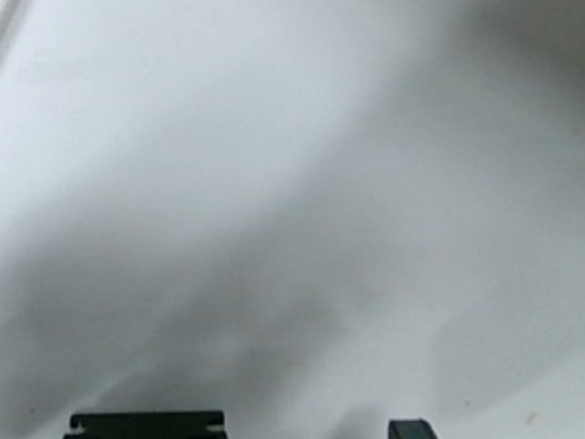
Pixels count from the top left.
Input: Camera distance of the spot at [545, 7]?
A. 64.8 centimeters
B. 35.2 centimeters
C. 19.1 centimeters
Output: C. 19.1 centimeters
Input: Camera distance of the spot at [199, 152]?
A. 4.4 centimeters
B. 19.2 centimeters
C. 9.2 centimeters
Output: B. 19.2 centimeters
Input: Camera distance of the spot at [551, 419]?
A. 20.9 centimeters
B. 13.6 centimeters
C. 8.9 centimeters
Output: A. 20.9 centimeters
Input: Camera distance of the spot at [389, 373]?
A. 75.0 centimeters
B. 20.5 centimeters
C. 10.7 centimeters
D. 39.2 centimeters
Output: B. 20.5 centimeters
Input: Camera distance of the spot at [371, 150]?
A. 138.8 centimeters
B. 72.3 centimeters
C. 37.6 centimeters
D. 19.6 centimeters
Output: D. 19.6 centimeters
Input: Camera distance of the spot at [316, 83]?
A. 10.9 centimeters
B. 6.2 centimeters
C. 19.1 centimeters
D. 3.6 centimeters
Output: C. 19.1 centimeters
